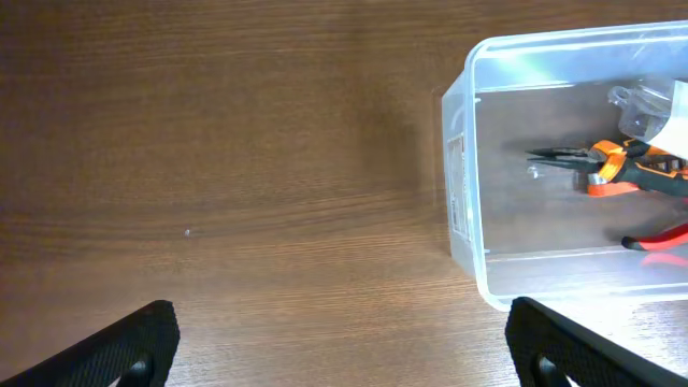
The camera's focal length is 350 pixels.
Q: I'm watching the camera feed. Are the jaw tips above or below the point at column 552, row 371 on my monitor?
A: Above.
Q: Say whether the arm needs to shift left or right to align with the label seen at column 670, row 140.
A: Right.
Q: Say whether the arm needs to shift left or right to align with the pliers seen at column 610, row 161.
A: Right.
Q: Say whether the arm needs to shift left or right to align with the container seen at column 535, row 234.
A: Right.
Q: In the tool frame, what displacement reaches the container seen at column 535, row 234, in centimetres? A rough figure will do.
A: Right 18 cm; down 11 cm; forward 21 cm.
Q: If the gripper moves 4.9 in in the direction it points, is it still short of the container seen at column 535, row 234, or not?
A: Yes.
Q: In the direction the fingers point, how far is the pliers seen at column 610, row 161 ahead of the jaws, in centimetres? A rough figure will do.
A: 21 cm.
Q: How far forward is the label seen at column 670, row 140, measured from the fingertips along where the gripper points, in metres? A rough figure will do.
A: 0.20 m.
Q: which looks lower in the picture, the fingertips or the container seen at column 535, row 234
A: The fingertips.
